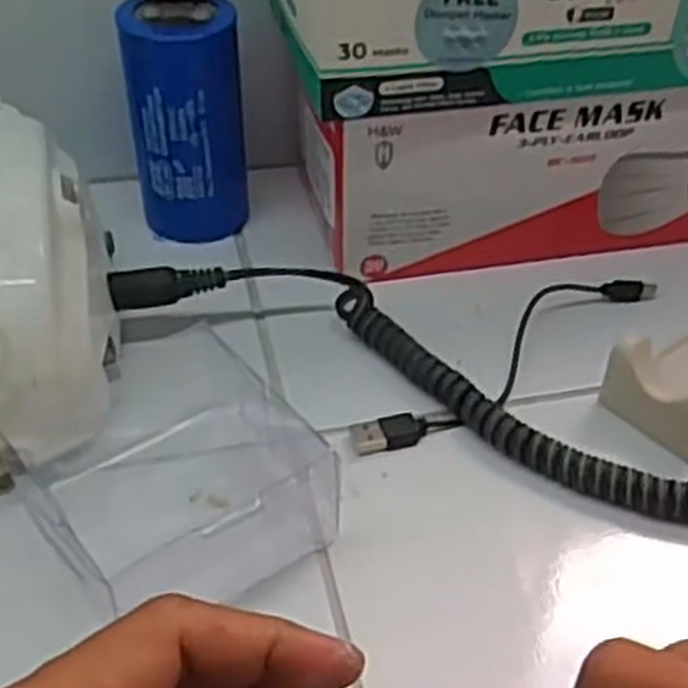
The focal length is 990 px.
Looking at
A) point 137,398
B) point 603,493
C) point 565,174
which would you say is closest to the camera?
point 603,493

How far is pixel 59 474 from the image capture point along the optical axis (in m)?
0.345

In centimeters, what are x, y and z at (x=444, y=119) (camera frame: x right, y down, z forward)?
(4.1, -9.1, 40.4)

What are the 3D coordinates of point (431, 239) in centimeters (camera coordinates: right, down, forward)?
(3.9, -4.7, 44.2)

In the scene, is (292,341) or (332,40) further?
(292,341)

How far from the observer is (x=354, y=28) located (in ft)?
1.196

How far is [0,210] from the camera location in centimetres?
35.4

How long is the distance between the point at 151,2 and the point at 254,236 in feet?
0.376

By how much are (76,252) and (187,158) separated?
3.64 inches

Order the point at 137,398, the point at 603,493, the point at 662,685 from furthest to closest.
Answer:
the point at 137,398 → the point at 603,493 → the point at 662,685

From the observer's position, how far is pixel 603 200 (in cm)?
44.7

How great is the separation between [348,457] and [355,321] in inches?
2.71

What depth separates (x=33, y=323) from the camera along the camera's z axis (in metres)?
0.347

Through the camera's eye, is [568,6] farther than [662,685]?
Yes

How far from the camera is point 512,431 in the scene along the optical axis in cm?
36.8

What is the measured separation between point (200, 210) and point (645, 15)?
21.0 cm

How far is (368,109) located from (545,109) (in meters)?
0.077

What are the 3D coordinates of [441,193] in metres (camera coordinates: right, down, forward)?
(0.042, -0.065, 0.428)

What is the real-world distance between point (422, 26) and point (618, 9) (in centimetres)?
7.8

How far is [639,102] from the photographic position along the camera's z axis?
16.42 inches

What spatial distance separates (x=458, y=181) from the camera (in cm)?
42.6

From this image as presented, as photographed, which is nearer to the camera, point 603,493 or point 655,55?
point 603,493

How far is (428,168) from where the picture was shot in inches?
16.50
